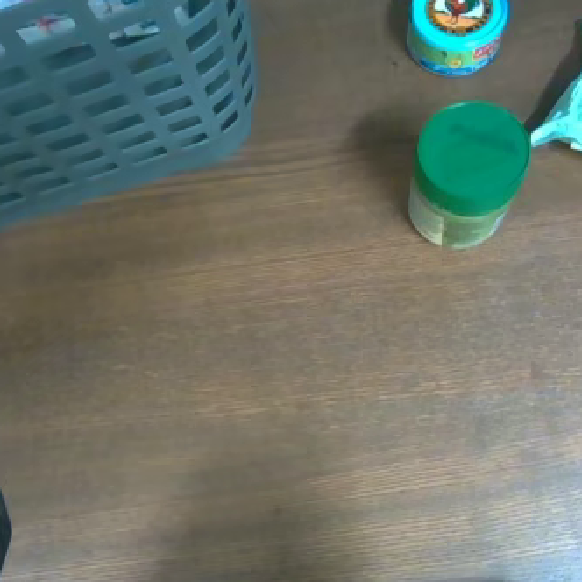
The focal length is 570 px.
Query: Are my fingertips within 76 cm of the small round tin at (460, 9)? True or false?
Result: true
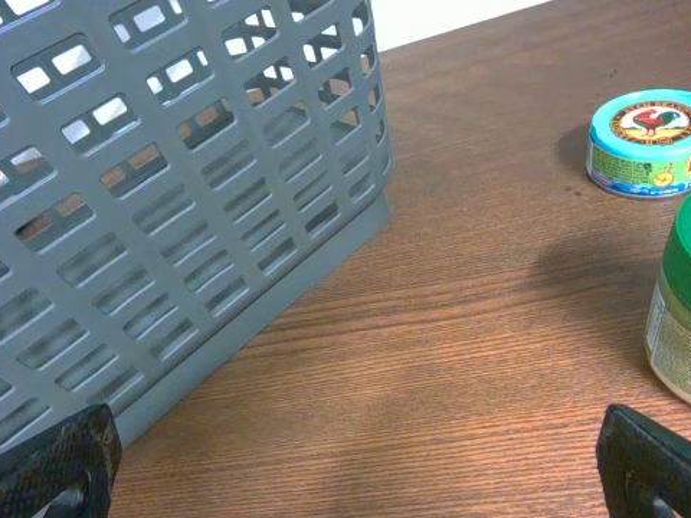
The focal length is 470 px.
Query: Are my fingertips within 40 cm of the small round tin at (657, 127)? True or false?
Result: true
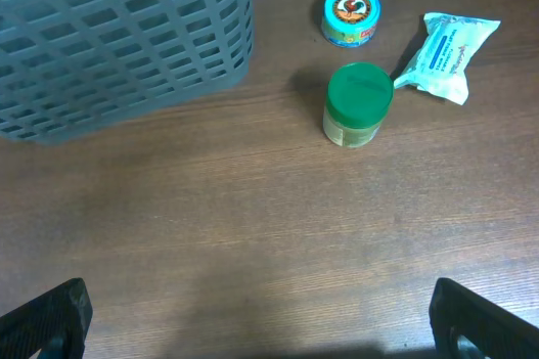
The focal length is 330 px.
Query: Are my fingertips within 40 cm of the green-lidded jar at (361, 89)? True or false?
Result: true
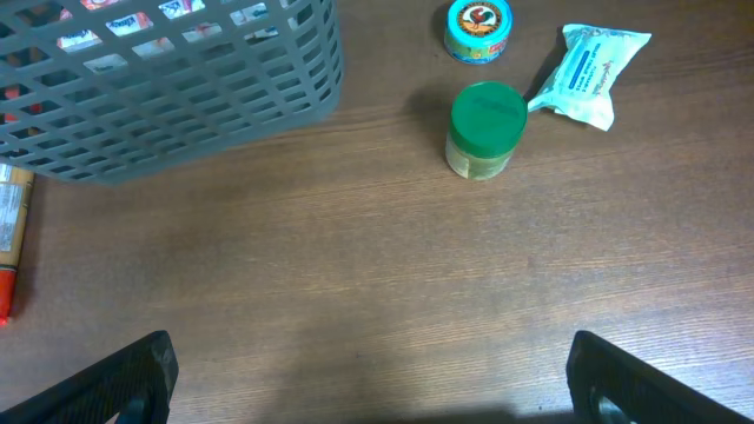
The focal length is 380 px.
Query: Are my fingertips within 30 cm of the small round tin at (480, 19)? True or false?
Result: false
